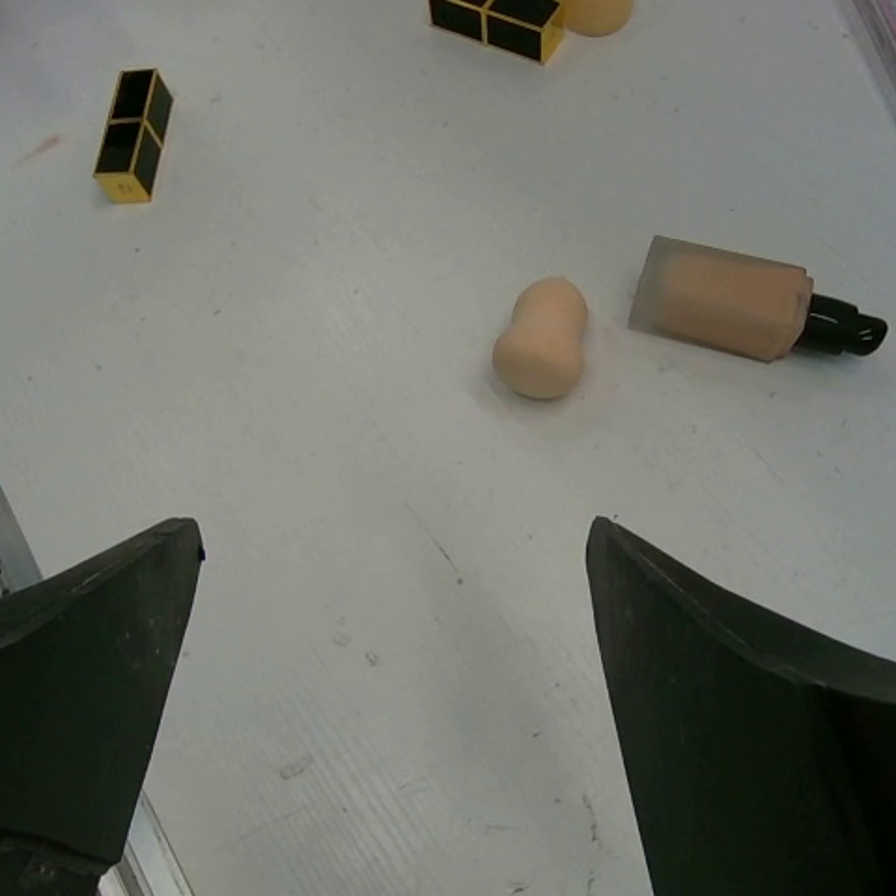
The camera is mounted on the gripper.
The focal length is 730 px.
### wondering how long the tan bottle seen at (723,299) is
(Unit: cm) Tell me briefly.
End to end, the tan bottle seen at (723,299) spans about 10.0cm.

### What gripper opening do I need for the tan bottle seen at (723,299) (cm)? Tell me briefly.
The width of the tan bottle seen at (723,299) is 4.0cm.

